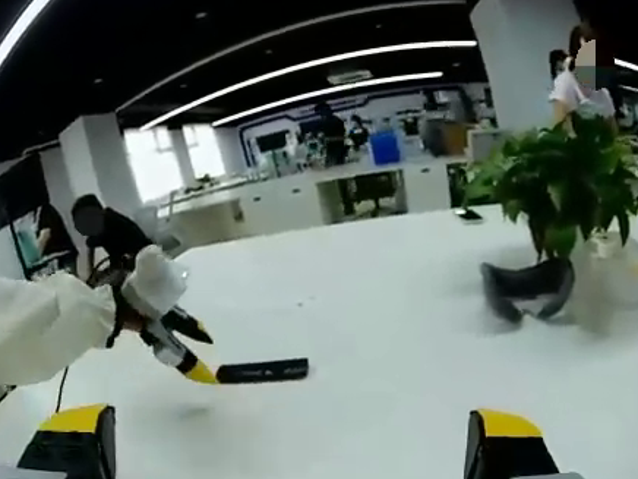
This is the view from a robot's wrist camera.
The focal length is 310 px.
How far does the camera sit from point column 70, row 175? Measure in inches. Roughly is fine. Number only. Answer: 116
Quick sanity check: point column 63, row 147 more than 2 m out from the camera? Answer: yes
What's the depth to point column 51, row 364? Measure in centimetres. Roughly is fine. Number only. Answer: 21
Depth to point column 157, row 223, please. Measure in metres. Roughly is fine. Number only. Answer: 2.65
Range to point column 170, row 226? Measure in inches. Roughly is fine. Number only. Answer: 112
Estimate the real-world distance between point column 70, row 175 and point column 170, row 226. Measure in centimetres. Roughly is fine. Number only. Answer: 179
